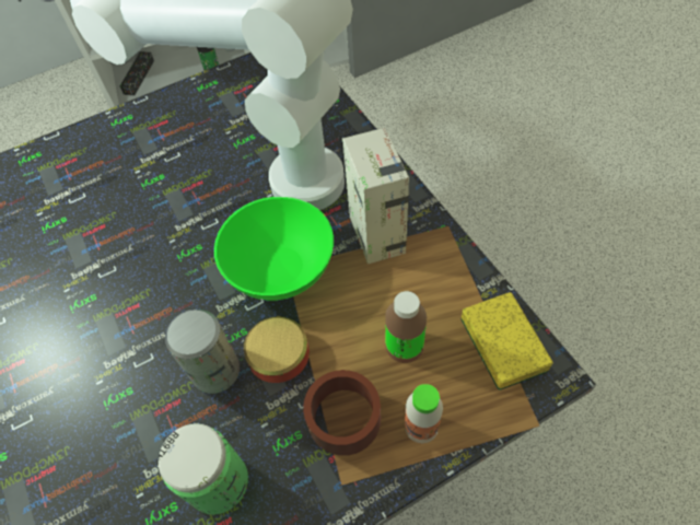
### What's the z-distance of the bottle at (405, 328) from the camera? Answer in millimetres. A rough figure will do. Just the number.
728

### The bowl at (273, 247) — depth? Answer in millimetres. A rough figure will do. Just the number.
913

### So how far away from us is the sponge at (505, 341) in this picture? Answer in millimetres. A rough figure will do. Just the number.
782

